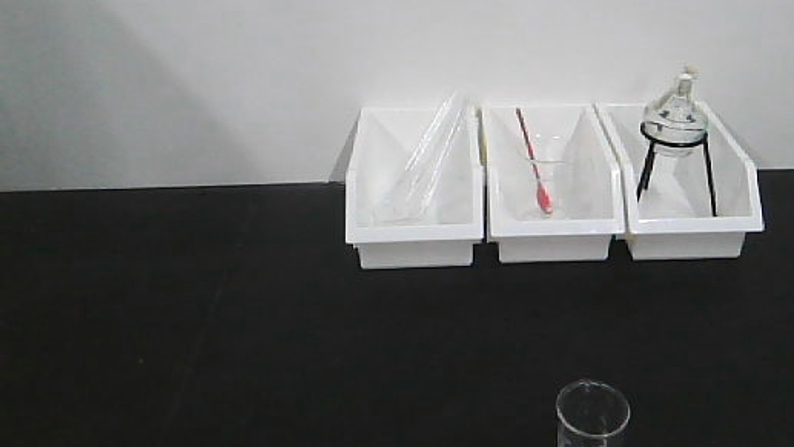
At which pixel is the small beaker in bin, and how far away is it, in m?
(545, 178), 1.012 m
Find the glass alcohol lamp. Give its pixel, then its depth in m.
(676, 111), 0.916 m
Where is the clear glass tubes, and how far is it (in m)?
(421, 154), 1.027 m
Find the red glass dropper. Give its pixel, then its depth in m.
(542, 194), 0.988 m
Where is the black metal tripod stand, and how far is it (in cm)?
(645, 174), 105.6 cm
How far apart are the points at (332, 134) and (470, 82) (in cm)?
20.4
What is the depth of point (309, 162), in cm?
105.1
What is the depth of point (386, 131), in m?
1.03
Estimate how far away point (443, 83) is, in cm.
101.8
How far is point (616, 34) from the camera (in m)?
1.00
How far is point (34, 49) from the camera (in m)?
0.96
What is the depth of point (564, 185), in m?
1.01
